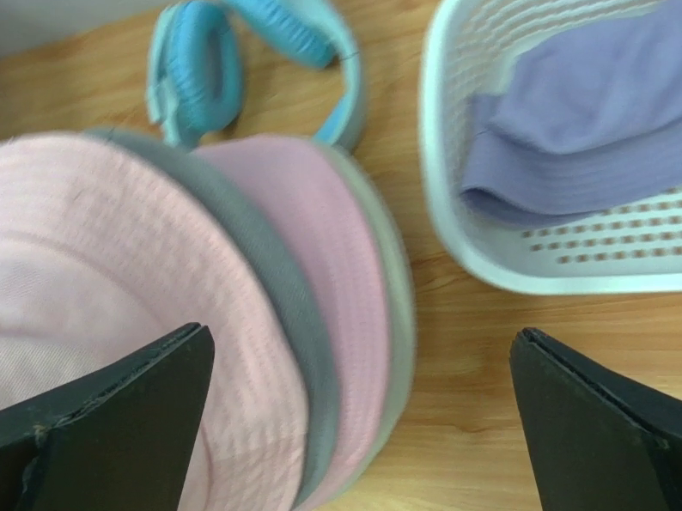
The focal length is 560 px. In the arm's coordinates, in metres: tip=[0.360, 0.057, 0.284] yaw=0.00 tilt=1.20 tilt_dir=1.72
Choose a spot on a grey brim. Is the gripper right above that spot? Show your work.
Grey brim: at (296, 301)
Where the gripper would land: (500, 397)
Offset right in the image ≈ -0.071 m
Offset up in the image ≈ 0.037 m
Image right, in the arm's axes = (cos(yaw), sin(yaw)) = (cos(0.00), sin(0.00)) = (1.000, 0.000)
Image up, in the arm's axes = (-sin(yaw), cos(yaw)) = (0.000, 1.000)
Move = offset right × image right + offset up × image up = -0.071 × (1.000, 0.000) + 0.037 × (0.000, 1.000) = (-0.071, 0.037) m
New position = tip + move = (0.360, 0.057) + (-0.071, 0.037) = (0.289, 0.094) m
Length of the move = √((-0.071)² + 0.037²) = 0.080 m
Lined up (within 0.02 m)? 0.080 ≥ 0.02, so no
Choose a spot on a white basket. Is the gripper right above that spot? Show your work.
White basket: at (439, 133)
Where the gripper would land: (500, 397)
Offset right in the image ≈ -0.014 m
Offset up in the image ≈ 0.162 m
Image right, in the arm's axes = (cos(yaw), sin(yaw)) = (cos(0.00), sin(0.00)) = (1.000, 0.000)
Image up, in the arm's axes = (-sin(yaw), cos(yaw)) = (0.000, 1.000)
Move = offset right × image right + offset up × image up = -0.014 × (1.000, 0.000) + 0.162 × (0.000, 1.000) = (-0.014, 0.162) m
New position = tip + move = (0.360, 0.057) + (-0.014, 0.162) = (0.346, 0.219) m
Length of the move = √((-0.014)² + 0.162²) = 0.163 m
Lined up (within 0.02 m)? 0.163 ≥ 0.02, so no
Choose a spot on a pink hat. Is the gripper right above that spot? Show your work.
Pink hat: at (62, 287)
Where the gripper would land: (500, 397)
Offset right in the image ≈ -0.139 m
Offset up in the image ≈ 0.032 m
Image right, in the arm's axes = (cos(yaw), sin(yaw)) = (cos(0.00), sin(0.00)) = (1.000, 0.000)
Image up, in the arm's axes = (-sin(yaw), cos(yaw)) = (0.000, 1.000)
Move = offset right × image right + offset up × image up = -0.139 × (1.000, 0.000) + 0.032 × (0.000, 1.000) = (-0.139, 0.032) m
New position = tip + move = (0.360, 0.057) + (-0.139, 0.032) = (0.221, 0.089) m
Length of the move = √((-0.139)² + 0.032²) = 0.143 m
Lined up (within 0.02 m)? 0.143 ≥ 0.02, so no
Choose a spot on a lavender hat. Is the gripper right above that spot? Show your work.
Lavender hat: at (667, 94)
Where the gripper would land: (500, 397)
Offset right in the image ≈ 0.122 m
Offset up in the image ≈ 0.169 m
Image right, in the arm's axes = (cos(yaw), sin(yaw)) = (cos(0.00), sin(0.00)) = (1.000, 0.000)
Image up, in the arm's axes = (-sin(yaw), cos(yaw)) = (0.000, 1.000)
Move = offset right × image right + offset up × image up = 0.122 × (1.000, 0.000) + 0.169 × (0.000, 1.000) = (0.122, 0.169) m
New position = tip + move = (0.360, 0.057) + (0.122, 0.169) = (0.482, 0.226) m
Length of the move = √(0.122² + 0.169²) = 0.208 m
Lined up (within 0.02 m)? 0.208 ≥ 0.02, so no
